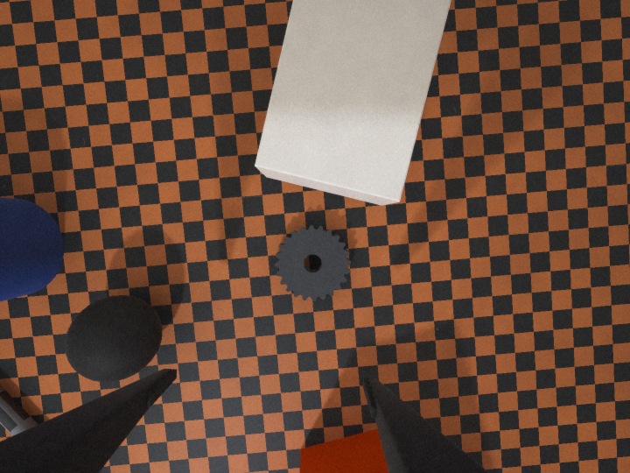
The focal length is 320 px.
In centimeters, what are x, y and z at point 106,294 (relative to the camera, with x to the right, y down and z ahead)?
(-12.2, 3.4, 18.7)

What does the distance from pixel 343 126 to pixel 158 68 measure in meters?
0.116

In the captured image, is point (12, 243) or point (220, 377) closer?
point (12, 243)

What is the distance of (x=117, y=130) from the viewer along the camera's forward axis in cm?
18.2

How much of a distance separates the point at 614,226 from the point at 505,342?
93 mm

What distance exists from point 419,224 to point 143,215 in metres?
0.160

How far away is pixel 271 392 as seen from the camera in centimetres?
19.1

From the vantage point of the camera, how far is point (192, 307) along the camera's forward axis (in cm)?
18.8

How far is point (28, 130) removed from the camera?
0.181 metres

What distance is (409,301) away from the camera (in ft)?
0.619

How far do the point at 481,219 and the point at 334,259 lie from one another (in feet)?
0.296

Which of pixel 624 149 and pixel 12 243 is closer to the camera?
pixel 12 243

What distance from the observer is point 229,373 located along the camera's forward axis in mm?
190

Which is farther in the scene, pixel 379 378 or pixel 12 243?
pixel 379 378

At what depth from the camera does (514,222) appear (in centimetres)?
18.7

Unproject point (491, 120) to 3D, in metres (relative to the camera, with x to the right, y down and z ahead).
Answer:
(0.101, -0.067, 0.184)

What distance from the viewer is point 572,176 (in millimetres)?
186
